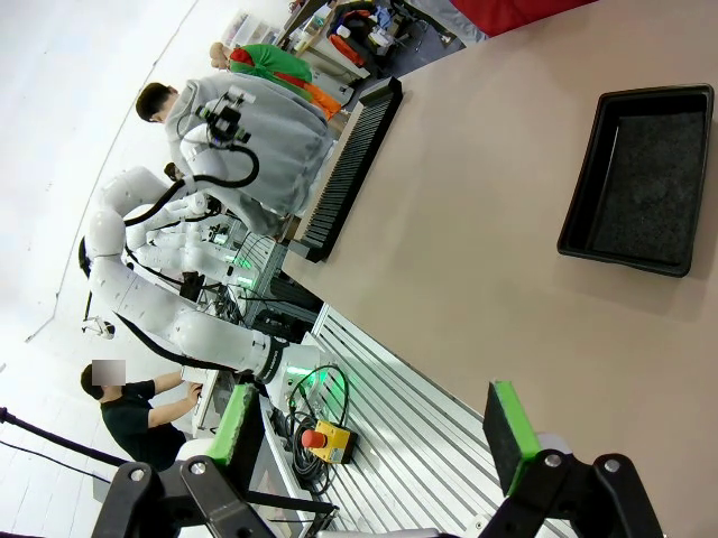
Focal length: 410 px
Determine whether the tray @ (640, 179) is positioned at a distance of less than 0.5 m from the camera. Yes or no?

yes

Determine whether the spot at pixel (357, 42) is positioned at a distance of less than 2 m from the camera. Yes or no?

no

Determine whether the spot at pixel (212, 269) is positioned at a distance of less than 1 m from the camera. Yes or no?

no

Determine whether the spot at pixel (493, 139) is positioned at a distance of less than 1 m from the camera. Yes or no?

yes

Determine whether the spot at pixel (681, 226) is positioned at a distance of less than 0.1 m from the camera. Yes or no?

no

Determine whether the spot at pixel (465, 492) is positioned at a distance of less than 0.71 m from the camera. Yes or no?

yes

